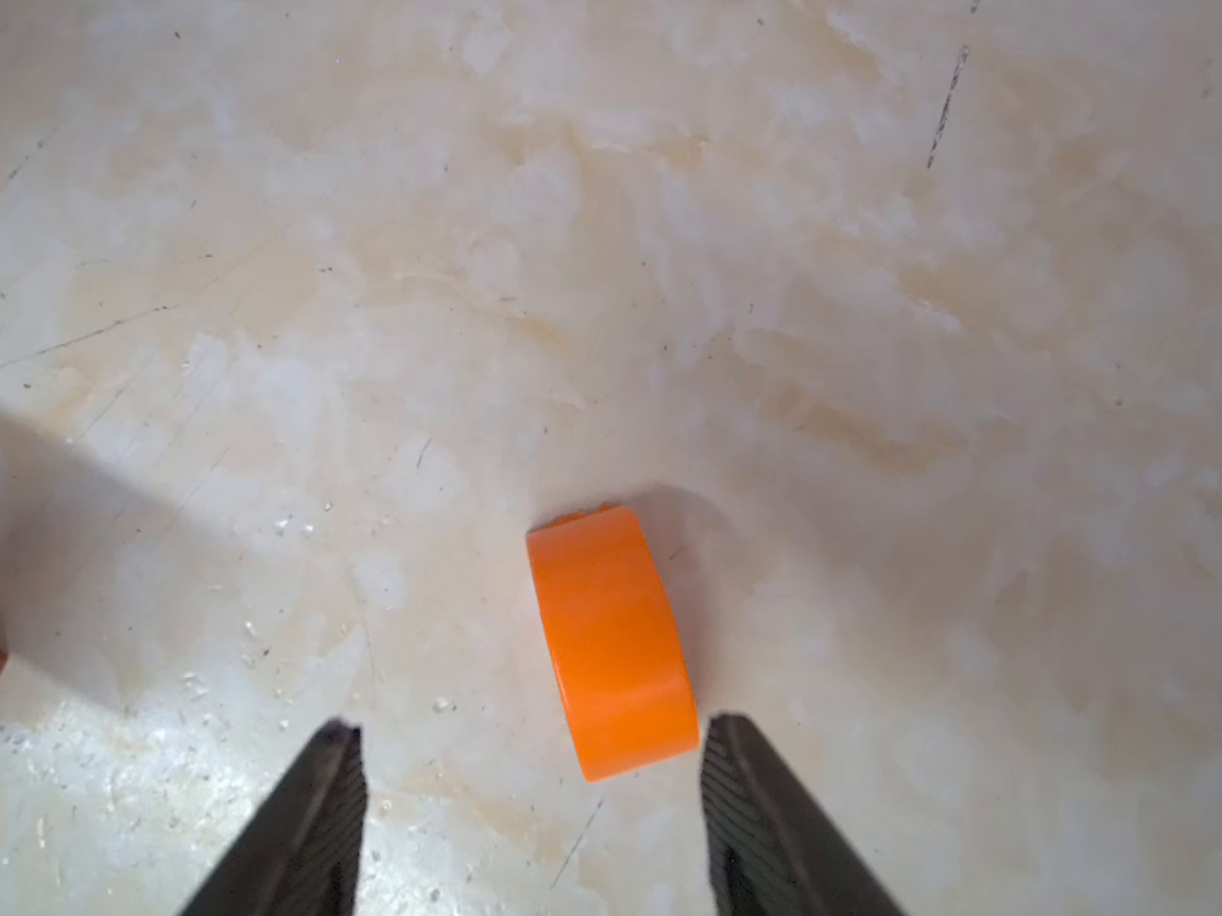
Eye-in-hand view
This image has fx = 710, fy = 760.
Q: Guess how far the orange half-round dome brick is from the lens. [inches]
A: 7.1 in
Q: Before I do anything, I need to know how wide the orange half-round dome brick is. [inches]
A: 1.3 in
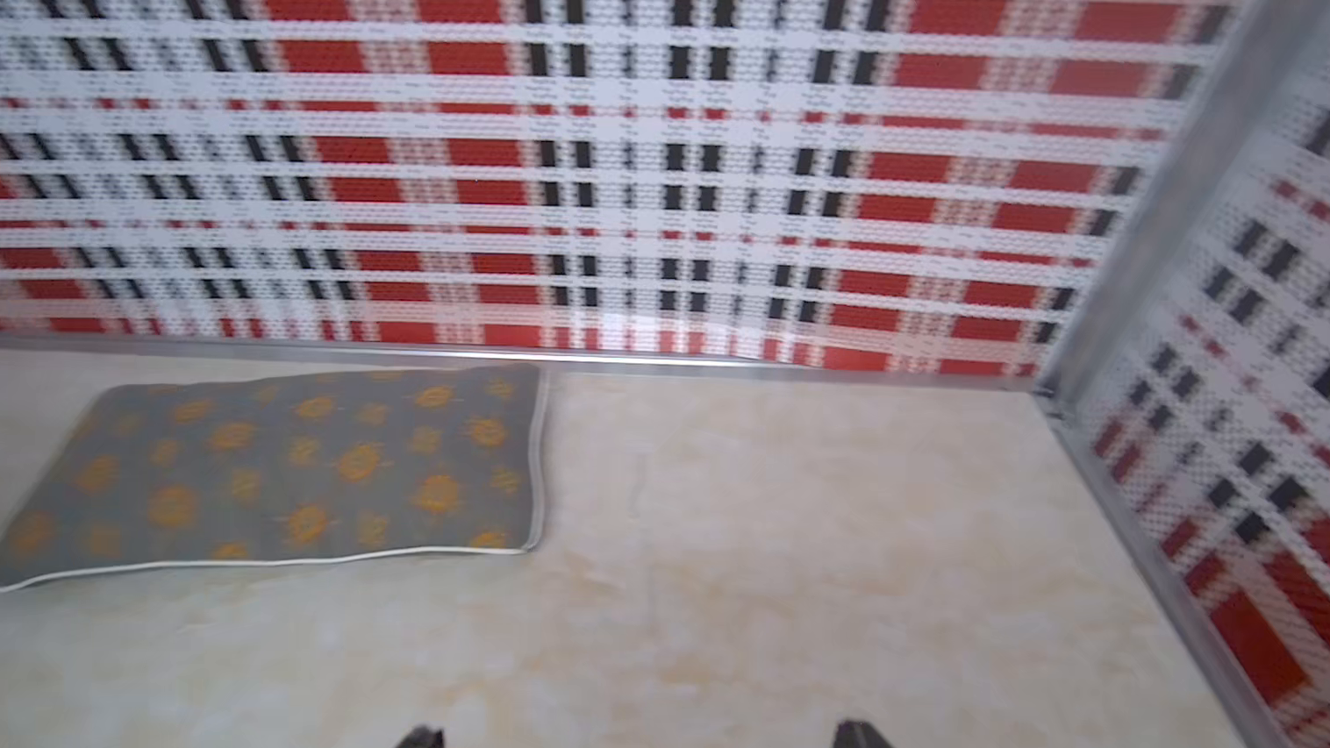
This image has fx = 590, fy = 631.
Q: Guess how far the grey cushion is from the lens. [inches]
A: 16.2 in
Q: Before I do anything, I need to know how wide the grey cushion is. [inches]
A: 5.6 in
